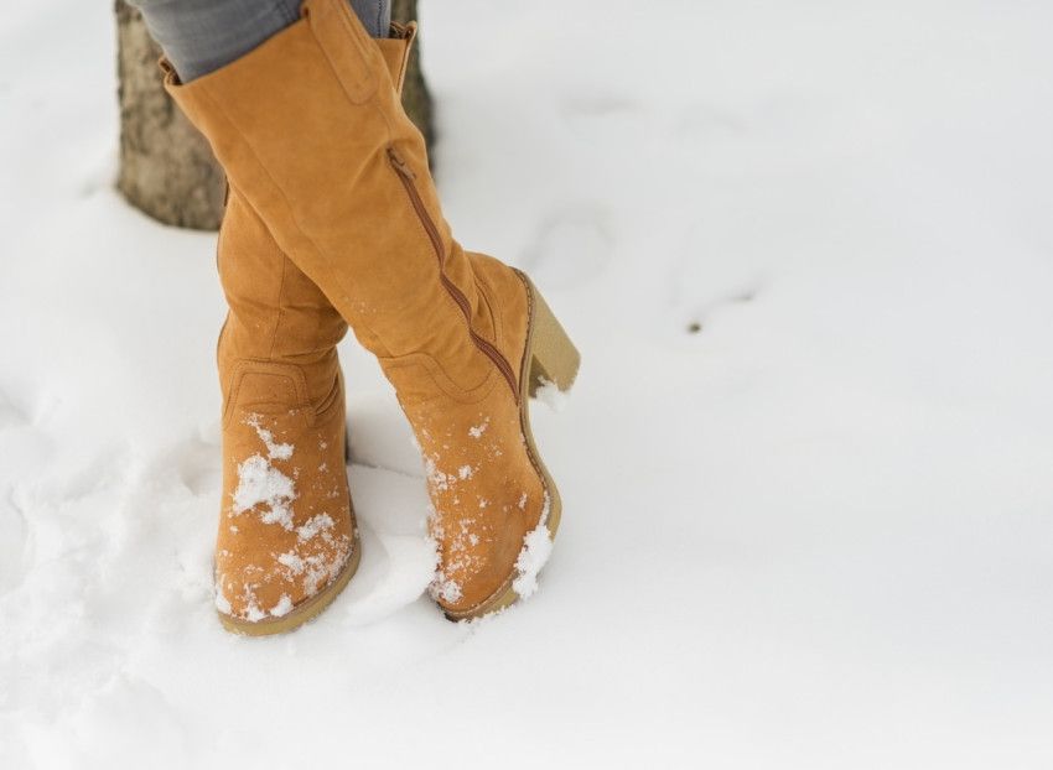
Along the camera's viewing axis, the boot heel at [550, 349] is 39.3 inches out.
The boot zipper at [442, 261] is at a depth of 33.9 inches.
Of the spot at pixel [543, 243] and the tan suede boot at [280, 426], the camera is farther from the spot at pixel [543, 243].
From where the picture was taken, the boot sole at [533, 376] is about 40.1 inches away.
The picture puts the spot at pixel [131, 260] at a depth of 45.2 inches.
